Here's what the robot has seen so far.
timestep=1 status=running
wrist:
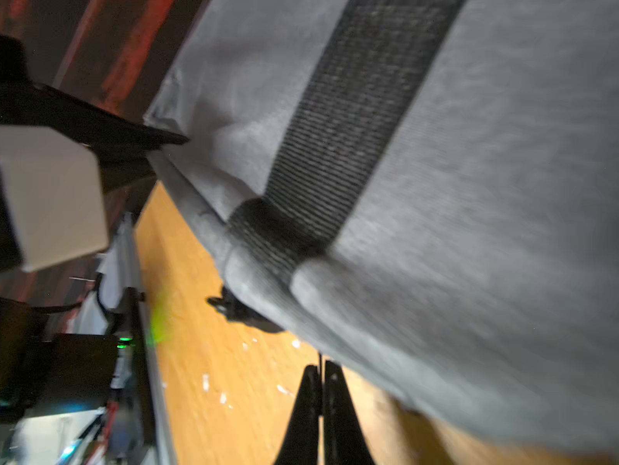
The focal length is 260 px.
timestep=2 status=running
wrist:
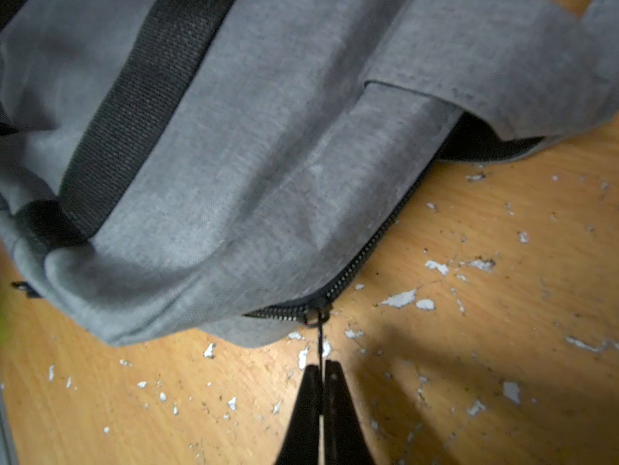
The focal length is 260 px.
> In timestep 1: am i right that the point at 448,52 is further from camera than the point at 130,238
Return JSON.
{"result": false}
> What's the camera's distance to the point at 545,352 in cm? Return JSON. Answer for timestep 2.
{"result_cm": 8.9}
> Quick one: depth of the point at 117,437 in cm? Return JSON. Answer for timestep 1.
{"result_cm": 22.9}
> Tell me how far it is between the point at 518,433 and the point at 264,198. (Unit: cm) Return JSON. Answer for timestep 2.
{"result_cm": 11.3}
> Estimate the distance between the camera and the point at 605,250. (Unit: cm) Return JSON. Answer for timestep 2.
{"result_cm": 9.0}
